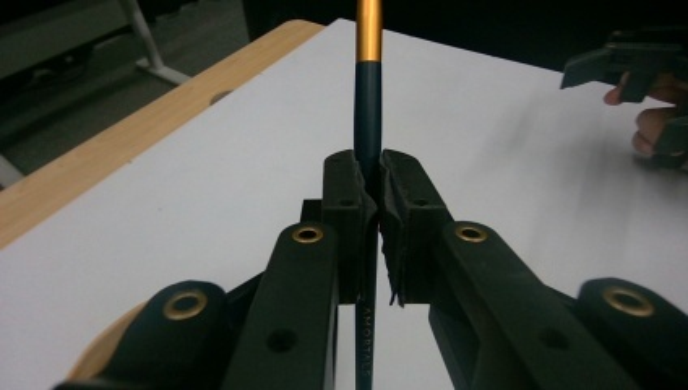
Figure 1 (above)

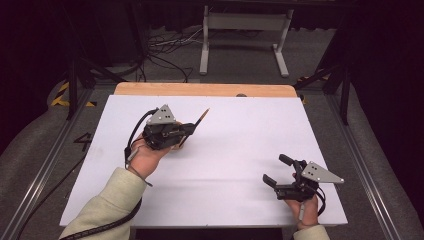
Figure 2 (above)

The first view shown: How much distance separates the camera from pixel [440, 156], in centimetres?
35.8 cm
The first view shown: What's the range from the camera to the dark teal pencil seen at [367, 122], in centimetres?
9.4 cm
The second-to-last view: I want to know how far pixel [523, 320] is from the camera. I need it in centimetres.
5.2 cm
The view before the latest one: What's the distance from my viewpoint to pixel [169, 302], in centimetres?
6.1 cm
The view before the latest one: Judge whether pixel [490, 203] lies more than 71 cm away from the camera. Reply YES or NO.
NO
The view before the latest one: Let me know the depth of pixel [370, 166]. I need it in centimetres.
9.8 cm
